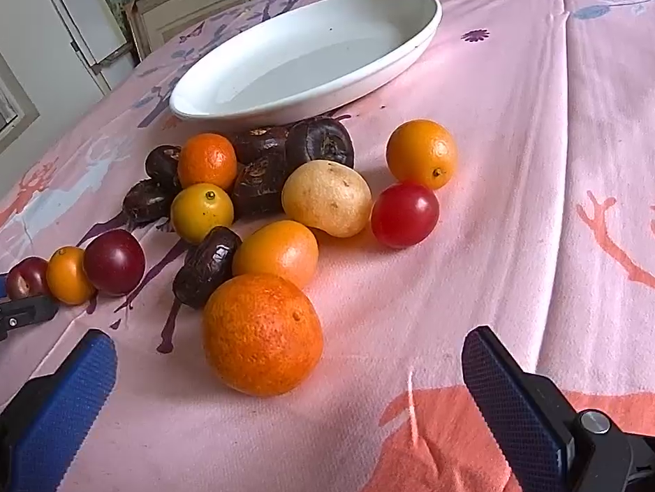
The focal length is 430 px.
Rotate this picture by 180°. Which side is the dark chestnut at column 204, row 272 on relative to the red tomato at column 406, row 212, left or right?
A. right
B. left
A

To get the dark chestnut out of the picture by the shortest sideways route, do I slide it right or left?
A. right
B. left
B

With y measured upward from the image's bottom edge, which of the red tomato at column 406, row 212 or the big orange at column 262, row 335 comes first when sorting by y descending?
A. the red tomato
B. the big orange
A

